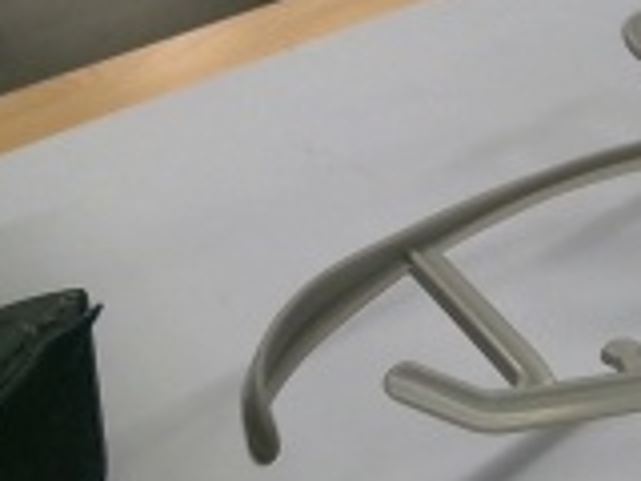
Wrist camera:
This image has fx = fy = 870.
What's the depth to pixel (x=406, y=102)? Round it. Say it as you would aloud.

Nineteen inches.

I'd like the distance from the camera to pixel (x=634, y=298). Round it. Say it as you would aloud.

Fourteen inches.

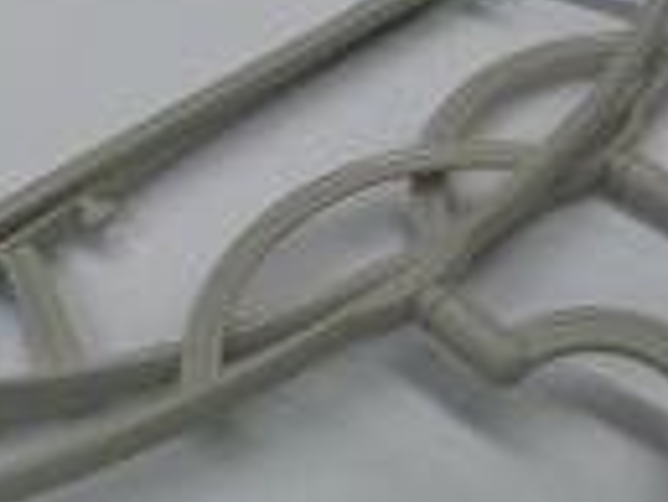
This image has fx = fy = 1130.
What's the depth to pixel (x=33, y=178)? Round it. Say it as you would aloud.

Thirteen inches.

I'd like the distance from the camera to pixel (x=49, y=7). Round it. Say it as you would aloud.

Fifteen inches.

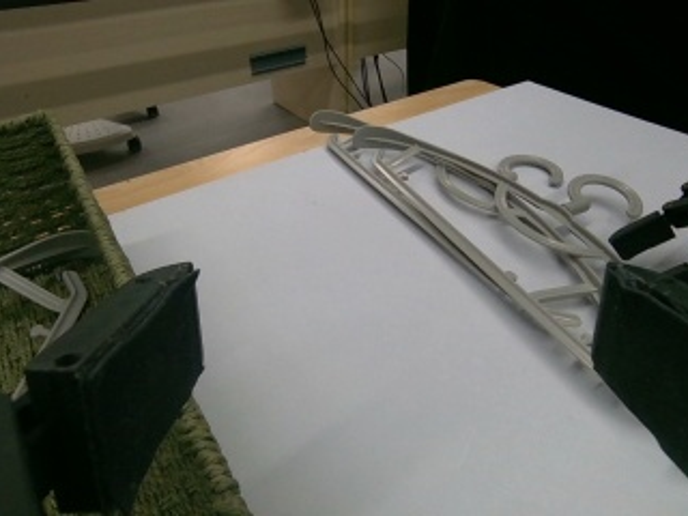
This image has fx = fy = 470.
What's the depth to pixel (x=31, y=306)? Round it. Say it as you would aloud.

Thirteen inches.

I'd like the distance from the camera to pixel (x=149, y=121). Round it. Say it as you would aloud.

Eighty-one inches.

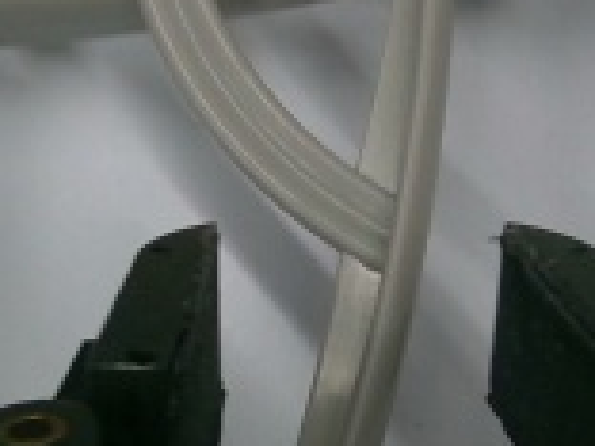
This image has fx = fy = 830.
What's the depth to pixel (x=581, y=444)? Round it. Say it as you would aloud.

Three inches.

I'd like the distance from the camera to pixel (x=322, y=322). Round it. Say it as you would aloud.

Five inches.

